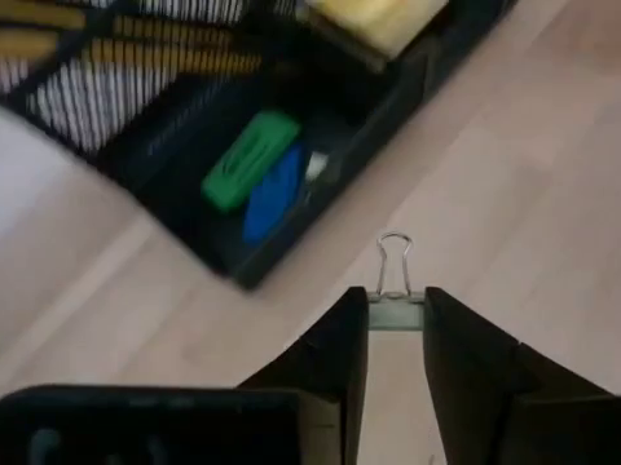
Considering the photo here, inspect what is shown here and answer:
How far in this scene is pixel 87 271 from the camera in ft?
0.662

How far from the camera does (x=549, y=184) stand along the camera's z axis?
180 millimetres

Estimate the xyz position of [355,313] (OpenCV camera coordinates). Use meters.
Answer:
(0.010, 0.017, 0.087)

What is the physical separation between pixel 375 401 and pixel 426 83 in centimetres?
13.9

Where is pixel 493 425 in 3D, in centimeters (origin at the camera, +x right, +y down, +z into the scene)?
(2.5, 2.7, 5.5)

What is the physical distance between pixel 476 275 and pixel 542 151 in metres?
0.068

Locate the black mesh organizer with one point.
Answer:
(164,154)

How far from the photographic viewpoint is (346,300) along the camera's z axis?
0.097 meters

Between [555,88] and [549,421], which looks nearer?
[549,421]

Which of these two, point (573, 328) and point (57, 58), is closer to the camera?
point (57, 58)

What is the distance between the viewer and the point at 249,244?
0.184 metres

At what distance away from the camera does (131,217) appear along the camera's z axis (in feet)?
0.676

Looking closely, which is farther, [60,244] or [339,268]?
[60,244]

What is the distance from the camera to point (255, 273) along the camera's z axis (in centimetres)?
17.5

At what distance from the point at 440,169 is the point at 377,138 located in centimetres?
3.7

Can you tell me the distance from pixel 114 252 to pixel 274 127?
0.095 meters

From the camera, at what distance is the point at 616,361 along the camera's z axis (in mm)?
156

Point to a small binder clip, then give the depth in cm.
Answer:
(393, 279), 18.0 cm

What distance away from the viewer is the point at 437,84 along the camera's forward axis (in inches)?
7.88
